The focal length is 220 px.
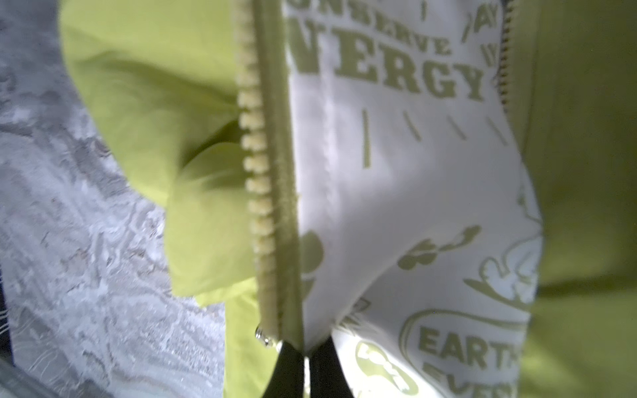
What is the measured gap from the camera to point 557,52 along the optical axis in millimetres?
99

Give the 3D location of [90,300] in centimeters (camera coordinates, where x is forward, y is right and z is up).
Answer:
(26.3, -25.6, -11.9)

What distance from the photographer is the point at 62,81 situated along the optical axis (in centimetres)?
23.5

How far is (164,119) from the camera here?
0.093 m

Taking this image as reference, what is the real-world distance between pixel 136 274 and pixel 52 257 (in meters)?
0.156

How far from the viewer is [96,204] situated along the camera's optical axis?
0.784 feet

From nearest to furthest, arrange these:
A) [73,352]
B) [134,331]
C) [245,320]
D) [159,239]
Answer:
1. [245,320]
2. [159,239]
3. [134,331]
4. [73,352]

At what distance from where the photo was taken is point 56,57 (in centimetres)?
23.4

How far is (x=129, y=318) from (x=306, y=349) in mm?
269

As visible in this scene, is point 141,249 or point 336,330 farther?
point 141,249

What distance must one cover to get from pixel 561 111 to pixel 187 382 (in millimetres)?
339

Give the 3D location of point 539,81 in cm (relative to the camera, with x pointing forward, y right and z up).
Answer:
(10.3, 10.7, 4.8)

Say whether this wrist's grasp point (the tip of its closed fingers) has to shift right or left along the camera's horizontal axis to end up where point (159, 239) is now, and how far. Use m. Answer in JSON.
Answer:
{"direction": "left", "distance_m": 0.140}

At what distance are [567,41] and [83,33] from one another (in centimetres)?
21.0

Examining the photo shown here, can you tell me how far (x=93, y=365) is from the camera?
0.279 m

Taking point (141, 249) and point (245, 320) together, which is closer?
point (245, 320)

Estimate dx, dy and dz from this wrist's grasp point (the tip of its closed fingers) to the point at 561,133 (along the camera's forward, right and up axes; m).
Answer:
(0.009, 0.119, 0.077)

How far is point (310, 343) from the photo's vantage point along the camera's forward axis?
0.238 feet

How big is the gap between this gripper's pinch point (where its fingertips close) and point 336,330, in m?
0.020

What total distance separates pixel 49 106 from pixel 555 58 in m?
0.427

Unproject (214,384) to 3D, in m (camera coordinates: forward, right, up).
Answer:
(0.208, -0.086, -0.168)

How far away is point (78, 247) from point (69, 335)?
126 mm

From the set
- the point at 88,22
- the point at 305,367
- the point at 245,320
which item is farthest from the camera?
the point at 245,320

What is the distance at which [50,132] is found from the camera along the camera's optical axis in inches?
9.96

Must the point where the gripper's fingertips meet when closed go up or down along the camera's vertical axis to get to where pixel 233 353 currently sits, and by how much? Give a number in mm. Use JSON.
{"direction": "down", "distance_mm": 69}

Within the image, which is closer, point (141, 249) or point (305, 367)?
point (305, 367)

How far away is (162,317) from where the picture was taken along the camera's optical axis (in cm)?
22.3
